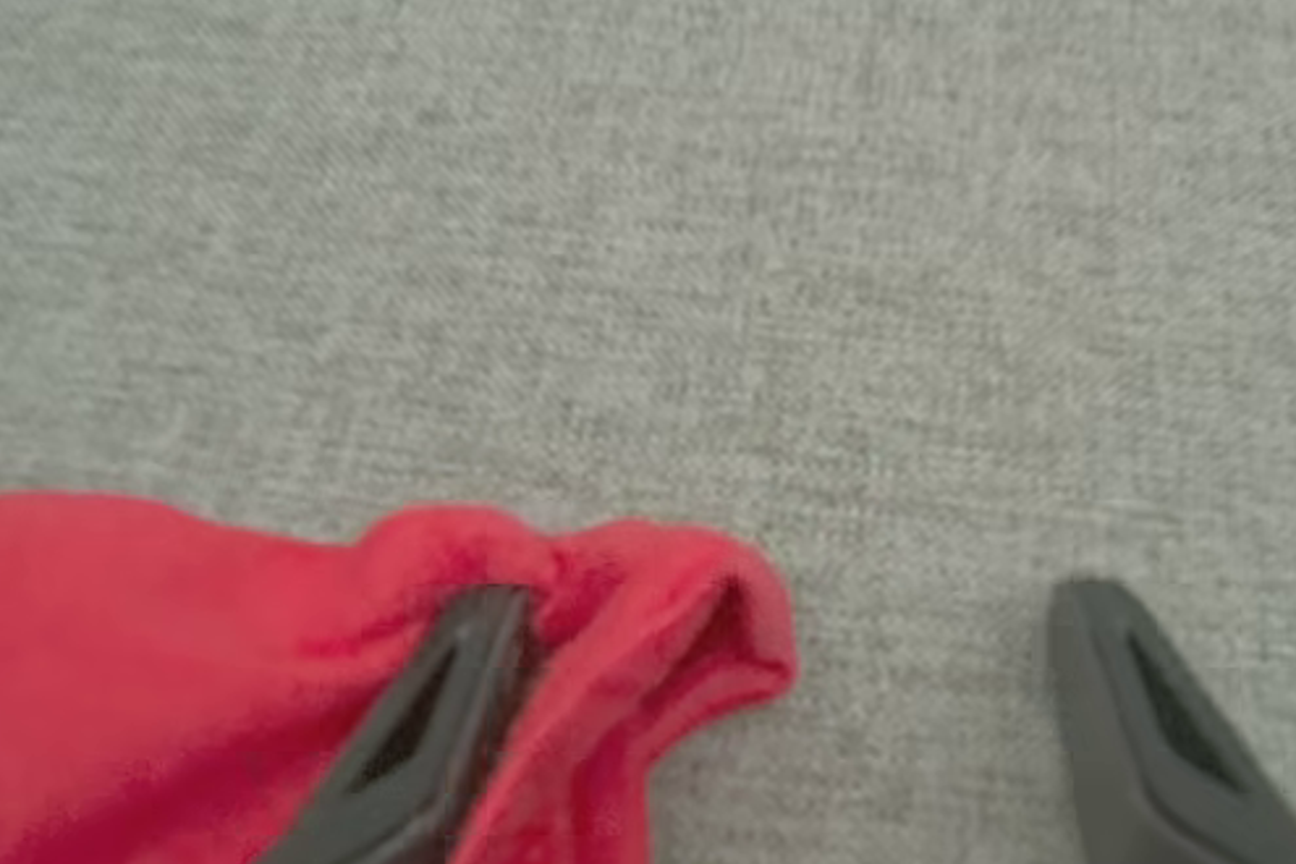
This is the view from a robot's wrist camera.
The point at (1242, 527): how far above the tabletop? Its height is 0.0 centimetres.
